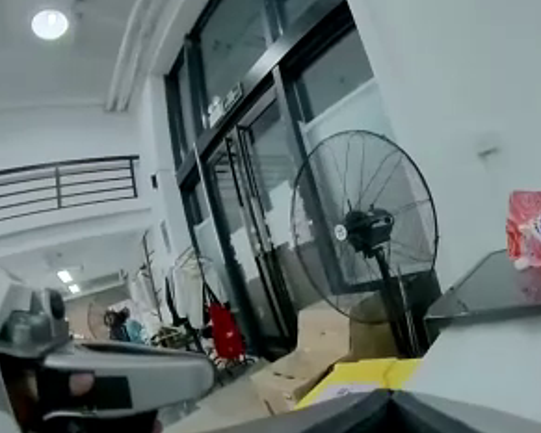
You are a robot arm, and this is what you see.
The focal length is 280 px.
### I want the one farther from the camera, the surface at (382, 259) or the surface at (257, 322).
surface at (257, 322)

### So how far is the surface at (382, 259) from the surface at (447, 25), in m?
1.05

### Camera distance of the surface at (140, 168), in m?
5.28

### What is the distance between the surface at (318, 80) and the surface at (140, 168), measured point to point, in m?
4.12

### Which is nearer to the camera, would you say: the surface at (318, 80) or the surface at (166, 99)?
surface at (318, 80)

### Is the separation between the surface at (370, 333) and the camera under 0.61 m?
No

